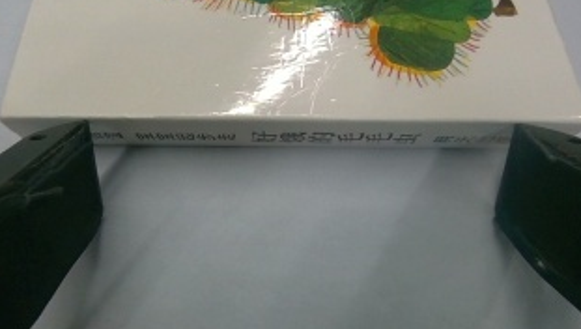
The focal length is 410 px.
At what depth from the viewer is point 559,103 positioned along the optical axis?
92 millimetres

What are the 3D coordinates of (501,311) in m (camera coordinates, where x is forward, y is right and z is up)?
(0.092, 0.046, -0.032)

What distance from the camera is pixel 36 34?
9.1 centimetres

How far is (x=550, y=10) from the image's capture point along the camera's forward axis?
3.94 inches

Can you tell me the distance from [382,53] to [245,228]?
0.051 m

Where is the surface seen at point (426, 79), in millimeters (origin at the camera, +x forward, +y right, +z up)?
(92, 31, 19)

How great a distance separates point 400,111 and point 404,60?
0.52 inches

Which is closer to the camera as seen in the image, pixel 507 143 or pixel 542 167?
pixel 542 167

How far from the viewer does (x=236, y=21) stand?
9.5 cm

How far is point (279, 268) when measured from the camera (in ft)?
0.303

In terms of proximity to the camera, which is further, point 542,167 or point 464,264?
point 464,264

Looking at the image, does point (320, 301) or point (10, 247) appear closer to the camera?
point (10, 247)

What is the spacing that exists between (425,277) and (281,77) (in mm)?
55

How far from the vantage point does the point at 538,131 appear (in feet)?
0.262

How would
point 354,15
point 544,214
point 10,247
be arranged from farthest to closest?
point 354,15, point 544,214, point 10,247

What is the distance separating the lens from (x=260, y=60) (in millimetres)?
91

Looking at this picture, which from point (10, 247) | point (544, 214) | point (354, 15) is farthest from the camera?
point (354, 15)

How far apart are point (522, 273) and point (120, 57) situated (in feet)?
0.340

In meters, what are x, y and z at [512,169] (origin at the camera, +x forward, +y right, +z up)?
(0.082, 0.044, -0.001)

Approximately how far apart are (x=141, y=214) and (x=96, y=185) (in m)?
0.017

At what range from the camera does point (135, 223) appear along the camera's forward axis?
0.093 meters

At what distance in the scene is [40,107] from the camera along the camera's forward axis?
8.5cm

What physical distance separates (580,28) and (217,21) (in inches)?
4.14
